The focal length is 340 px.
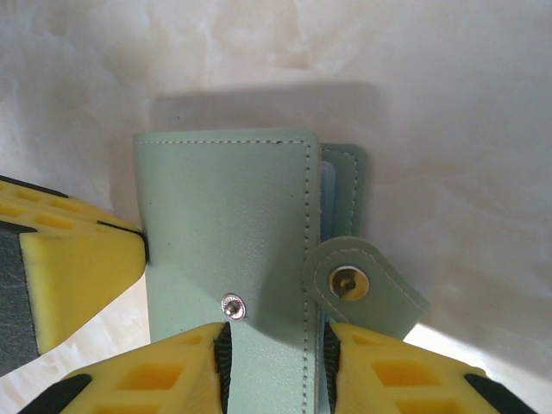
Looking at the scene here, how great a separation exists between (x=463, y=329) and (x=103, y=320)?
16.1cm

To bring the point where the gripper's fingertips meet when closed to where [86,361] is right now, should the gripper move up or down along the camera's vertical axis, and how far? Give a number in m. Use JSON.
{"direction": "down", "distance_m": 0.049}

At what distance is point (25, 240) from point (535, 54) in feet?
0.423

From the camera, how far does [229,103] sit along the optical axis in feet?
0.369

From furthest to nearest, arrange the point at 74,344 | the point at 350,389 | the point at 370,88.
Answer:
the point at 74,344 > the point at 370,88 > the point at 350,389

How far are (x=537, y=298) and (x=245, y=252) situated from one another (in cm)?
7.7

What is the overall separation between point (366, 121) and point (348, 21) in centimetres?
2.7

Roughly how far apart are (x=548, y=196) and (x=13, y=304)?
0.136 meters

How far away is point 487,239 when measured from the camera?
0.088 m

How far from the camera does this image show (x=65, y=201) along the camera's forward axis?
122 mm

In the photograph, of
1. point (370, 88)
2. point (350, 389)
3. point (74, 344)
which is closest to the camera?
point (350, 389)

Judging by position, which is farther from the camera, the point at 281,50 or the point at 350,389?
the point at 281,50

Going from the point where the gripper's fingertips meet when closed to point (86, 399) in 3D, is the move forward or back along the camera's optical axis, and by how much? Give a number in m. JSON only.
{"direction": "back", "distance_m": 0.037}

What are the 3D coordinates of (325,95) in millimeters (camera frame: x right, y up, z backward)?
(14, 33, -98)

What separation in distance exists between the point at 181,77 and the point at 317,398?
11.4 centimetres

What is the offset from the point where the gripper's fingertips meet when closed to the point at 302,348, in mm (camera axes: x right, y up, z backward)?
(7, -3, -2)

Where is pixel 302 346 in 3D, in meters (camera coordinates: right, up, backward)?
(0.007, -0.038, -0.095)

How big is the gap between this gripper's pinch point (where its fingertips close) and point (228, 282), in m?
0.022

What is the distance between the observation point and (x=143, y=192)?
115 millimetres

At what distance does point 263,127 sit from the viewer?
0.358 ft

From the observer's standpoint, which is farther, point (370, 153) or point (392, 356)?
point (370, 153)

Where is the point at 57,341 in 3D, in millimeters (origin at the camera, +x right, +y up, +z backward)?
(-61, -37, -94)

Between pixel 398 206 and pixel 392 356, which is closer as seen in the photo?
pixel 392 356

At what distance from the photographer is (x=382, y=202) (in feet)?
0.320

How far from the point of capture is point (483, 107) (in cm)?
8.2

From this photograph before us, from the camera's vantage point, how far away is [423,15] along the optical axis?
0.083 m

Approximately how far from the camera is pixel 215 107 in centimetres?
11.5
